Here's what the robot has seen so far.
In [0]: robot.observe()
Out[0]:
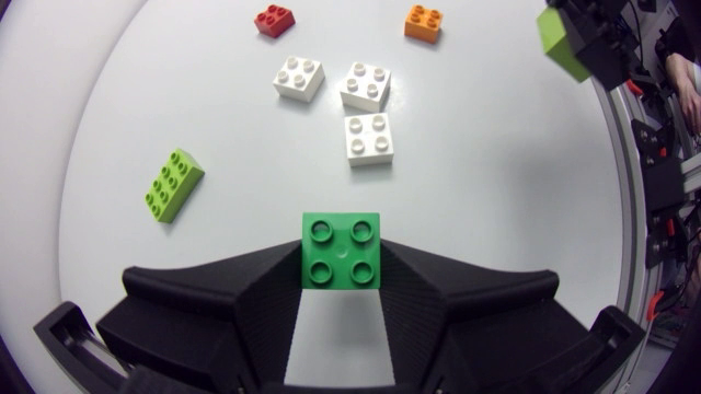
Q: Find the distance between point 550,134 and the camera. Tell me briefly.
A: Roughly 6.5 inches.
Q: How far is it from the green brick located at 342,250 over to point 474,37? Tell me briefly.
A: ~9.7 inches
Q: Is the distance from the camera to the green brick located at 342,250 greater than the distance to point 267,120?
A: no
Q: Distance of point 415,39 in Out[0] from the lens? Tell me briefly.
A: Roughly 8.1 inches from the viewpoint.
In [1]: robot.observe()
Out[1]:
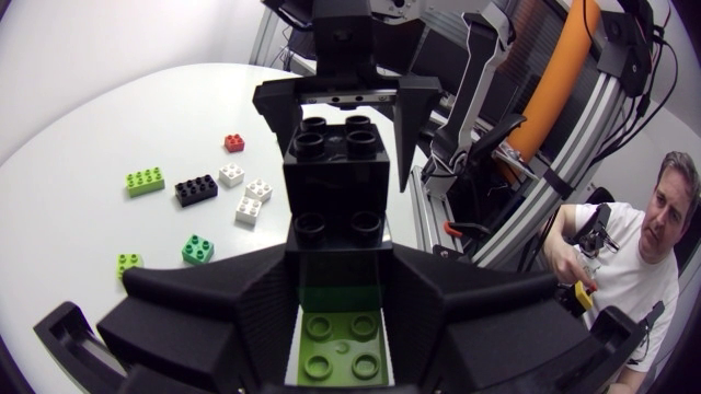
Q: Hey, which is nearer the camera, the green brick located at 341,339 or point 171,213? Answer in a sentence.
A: The green brick located at 341,339 is in front.
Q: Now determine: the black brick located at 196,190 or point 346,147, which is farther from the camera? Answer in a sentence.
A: It would be the black brick located at 196,190.
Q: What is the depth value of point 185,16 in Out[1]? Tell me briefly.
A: Approximately 24.8 inches.
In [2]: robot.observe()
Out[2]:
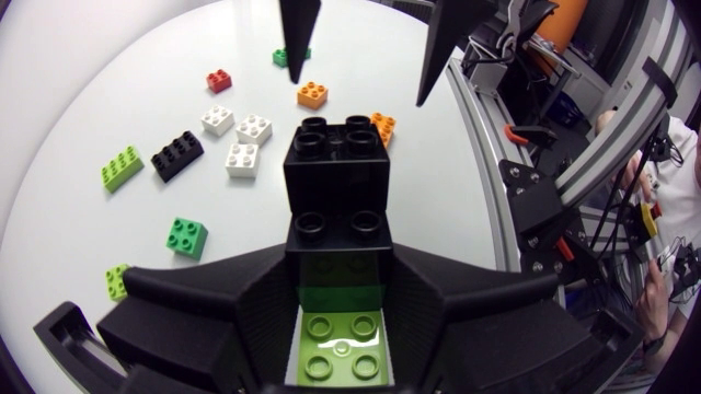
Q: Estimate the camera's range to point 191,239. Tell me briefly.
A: Looks like 7.5 inches.
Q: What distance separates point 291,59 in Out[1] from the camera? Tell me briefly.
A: About 55.6 inches.
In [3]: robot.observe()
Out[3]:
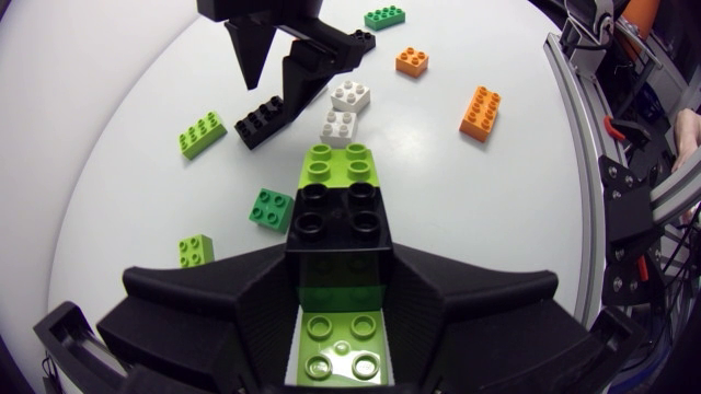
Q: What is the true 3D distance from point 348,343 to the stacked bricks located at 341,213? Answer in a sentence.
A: They're about 2.0 inches apart.
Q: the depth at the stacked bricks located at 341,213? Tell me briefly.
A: 3.3 inches.
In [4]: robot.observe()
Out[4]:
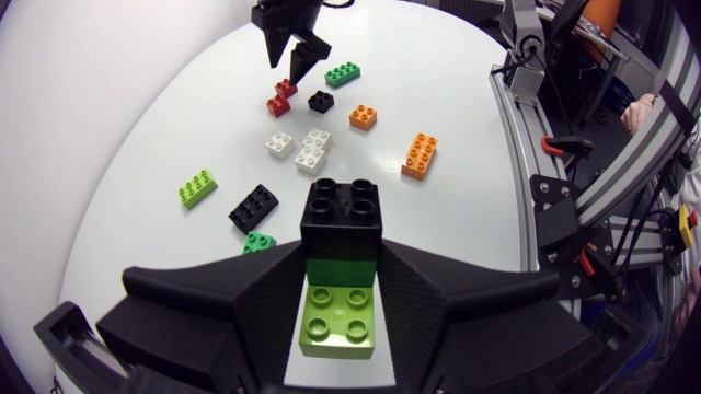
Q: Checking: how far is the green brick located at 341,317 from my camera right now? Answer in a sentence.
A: It's 3.7 inches away.
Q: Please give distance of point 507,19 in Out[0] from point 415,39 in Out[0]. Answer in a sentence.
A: I get 5.6 inches.
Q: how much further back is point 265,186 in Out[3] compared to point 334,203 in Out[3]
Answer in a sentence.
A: That's about 6.1 inches.
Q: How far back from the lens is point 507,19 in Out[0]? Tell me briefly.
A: Looks like 7.9 inches.
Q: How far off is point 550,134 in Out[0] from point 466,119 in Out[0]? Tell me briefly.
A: roughly 3.6 inches
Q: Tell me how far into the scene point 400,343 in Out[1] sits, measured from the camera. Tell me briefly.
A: Around 2.5 inches.
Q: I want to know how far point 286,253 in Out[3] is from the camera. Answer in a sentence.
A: The depth is 2.9 inches.
